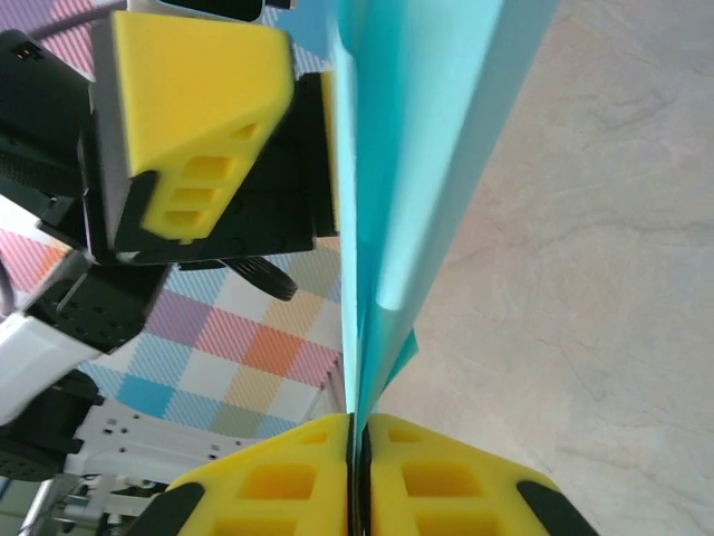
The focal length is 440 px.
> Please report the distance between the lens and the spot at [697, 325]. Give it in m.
Along the camera's viewing axis, the spot at [697, 325] is 0.29 m out.
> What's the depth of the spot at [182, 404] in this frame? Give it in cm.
The camera sees the spot at [182, 404] at a depth of 80 cm.
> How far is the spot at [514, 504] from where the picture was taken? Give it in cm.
Measured from the camera, the spot at [514, 504] is 6 cm away.
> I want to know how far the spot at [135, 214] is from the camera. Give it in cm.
Looking through the camera, the spot at [135, 214] is about 11 cm away.
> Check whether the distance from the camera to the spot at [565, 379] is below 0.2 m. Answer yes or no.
No.
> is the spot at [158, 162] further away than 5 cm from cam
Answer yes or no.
Yes.
